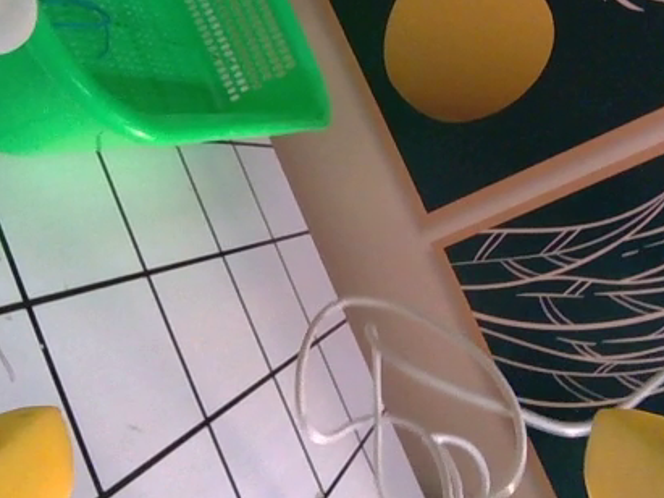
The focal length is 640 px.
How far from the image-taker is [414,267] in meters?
0.722

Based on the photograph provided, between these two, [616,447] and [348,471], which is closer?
[616,447]

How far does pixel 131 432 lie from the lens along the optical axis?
1.122 feet

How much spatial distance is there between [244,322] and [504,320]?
328mm

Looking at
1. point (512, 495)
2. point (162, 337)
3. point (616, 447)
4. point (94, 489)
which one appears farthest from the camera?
point (512, 495)

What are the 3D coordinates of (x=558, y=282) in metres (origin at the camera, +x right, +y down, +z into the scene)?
(0.237, 0.034, 0.677)

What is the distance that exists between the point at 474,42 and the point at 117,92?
15.67 inches

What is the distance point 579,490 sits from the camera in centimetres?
69.3

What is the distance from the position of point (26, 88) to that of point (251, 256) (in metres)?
0.286

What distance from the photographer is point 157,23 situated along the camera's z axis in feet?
1.775

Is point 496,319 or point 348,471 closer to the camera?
point 348,471

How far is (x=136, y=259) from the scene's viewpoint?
40.1cm

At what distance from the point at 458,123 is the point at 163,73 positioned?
1.070 feet

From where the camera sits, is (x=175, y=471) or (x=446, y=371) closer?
(x=175, y=471)

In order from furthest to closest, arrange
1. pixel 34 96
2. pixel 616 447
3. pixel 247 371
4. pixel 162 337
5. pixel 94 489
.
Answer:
pixel 247 371
pixel 162 337
pixel 94 489
pixel 34 96
pixel 616 447

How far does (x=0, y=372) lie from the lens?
28.5cm

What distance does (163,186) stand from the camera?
1.511 feet

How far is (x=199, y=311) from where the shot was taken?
1.450ft

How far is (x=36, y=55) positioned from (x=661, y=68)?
589 mm

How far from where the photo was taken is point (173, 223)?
17.88 inches

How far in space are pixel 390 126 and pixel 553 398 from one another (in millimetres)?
341

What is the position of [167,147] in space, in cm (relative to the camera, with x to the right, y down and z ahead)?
(-12.7, -7.8, 48.6)

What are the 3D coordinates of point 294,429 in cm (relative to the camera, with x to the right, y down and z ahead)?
(-2.9, 13.7, 49.6)
